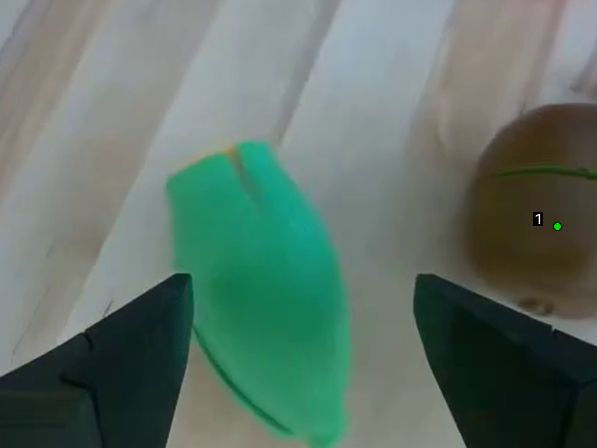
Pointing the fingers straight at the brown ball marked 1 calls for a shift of 65 mm to the right and 12 mm up.
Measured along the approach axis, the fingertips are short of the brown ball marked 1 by 15 mm.
